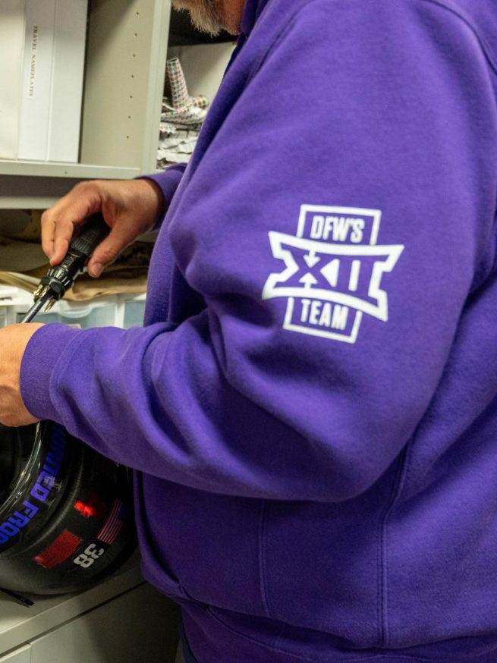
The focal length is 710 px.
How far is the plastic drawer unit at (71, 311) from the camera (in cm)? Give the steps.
Edge pixels: (34, 318), (117, 315)
Real span ≈ 16.1 cm
Apparent span = √((117 - 34)² + (318 - 315)²) = 83 px
Distance from the camera = focal length × real span / apparent span = 710 × 16.1 / 83 = 137.7 cm
